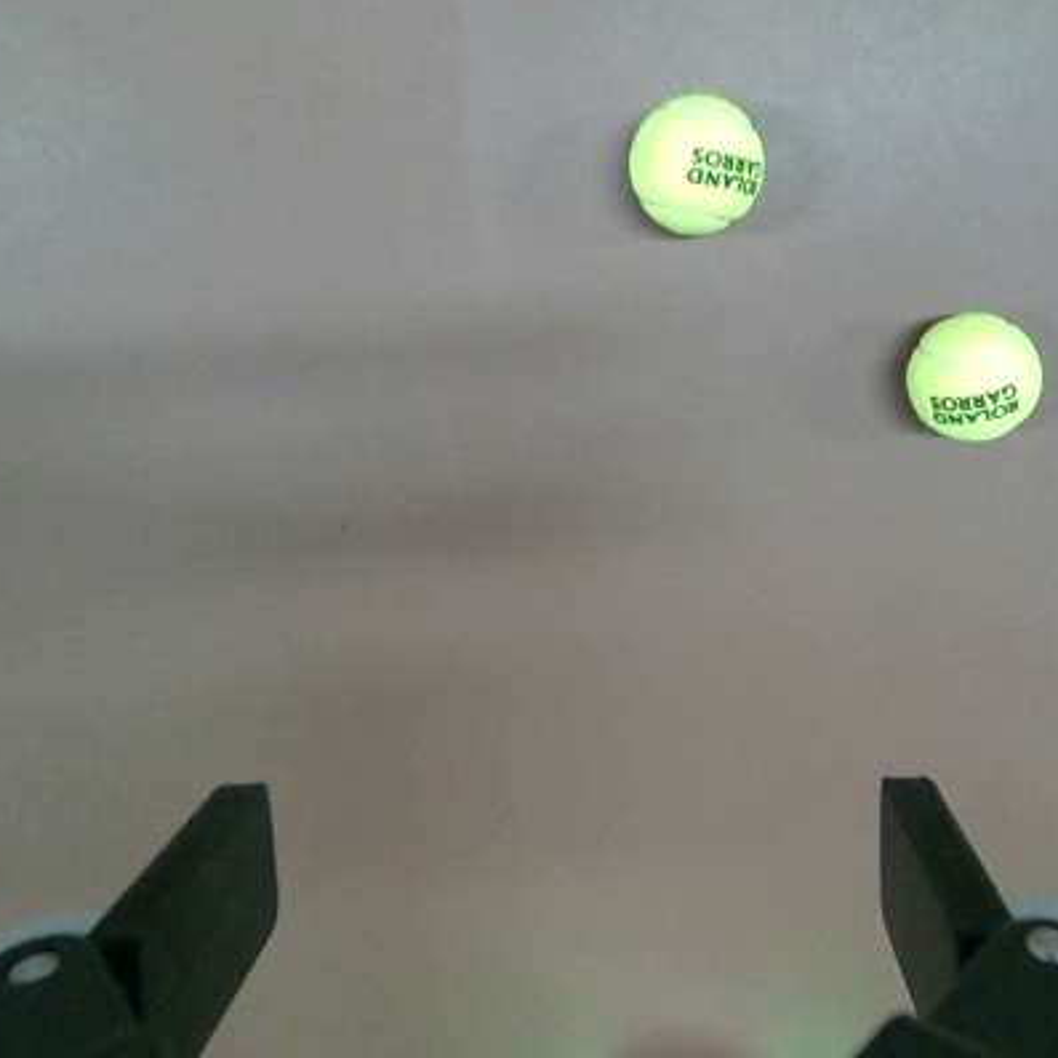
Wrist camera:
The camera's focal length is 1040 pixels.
How much is the width of the fuzzy yellow-green tennis ball @ (696,158)? No need to be exact.
6 cm
I'd like the distance from the camera to the fuzzy yellow-green tennis ball @ (696,158). No need to be exact.
49 cm
